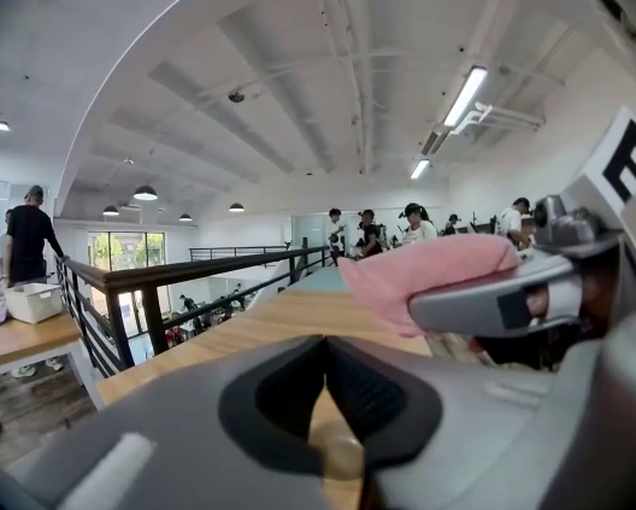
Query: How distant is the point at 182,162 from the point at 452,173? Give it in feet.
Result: 27.0 feet
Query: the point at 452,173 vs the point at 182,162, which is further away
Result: the point at 452,173
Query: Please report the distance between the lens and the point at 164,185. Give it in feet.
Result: 15.7 feet
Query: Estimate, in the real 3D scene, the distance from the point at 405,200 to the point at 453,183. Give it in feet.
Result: 5.6 feet
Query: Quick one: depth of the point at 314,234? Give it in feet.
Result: 20.1 feet
